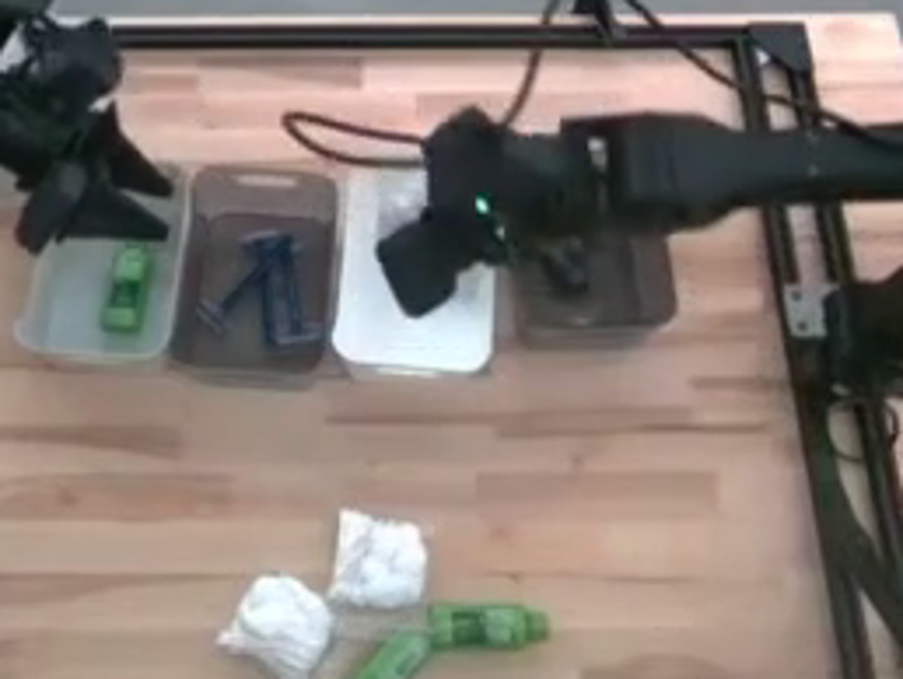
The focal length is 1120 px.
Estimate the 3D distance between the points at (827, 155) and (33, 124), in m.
0.495
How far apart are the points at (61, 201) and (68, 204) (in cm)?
0.5
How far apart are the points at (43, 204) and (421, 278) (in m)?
0.276
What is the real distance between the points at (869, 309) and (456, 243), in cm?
34.6
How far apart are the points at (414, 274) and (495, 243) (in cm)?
6.5
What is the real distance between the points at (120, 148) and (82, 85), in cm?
9.5
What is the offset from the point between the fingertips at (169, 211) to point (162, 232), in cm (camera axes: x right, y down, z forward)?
-0.1, 1.4, -3.0
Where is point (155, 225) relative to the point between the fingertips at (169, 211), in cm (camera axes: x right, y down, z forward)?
-0.5, 0.9, -3.5
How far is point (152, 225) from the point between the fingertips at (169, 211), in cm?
3.8
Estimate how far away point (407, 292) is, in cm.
80.5
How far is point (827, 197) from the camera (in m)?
0.675
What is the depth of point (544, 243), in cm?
77.4
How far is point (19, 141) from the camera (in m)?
0.729
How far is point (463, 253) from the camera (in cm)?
83.9
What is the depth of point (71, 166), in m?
0.692
